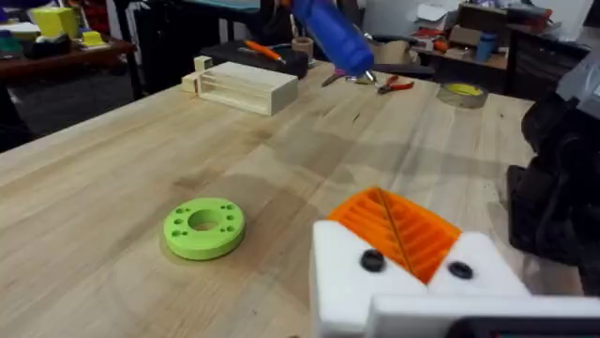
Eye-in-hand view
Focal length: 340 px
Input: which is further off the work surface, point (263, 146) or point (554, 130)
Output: point (554, 130)
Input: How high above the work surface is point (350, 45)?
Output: about 19.8 centimeters
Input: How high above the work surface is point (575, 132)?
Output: about 13.6 centimeters
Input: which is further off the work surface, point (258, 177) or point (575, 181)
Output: point (575, 181)
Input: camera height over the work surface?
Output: about 28.3 centimeters
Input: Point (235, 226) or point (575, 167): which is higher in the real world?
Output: point (575, 167)
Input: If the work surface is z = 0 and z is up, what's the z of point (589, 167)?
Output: about 10.3 centimeters
